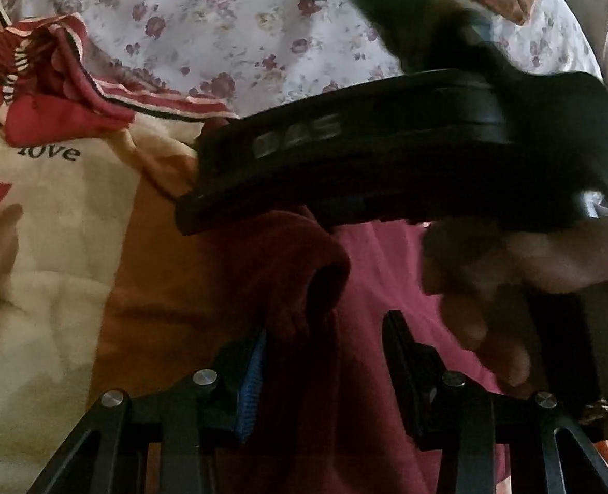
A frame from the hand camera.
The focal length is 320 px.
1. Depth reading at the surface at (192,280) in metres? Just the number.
0.16
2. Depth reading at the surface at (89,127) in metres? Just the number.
0.20
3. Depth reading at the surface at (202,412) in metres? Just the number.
0.07
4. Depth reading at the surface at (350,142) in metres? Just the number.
0.07
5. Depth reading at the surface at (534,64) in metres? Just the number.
0.37
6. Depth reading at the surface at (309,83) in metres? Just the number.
0.29
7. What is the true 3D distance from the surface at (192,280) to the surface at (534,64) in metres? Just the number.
0.59
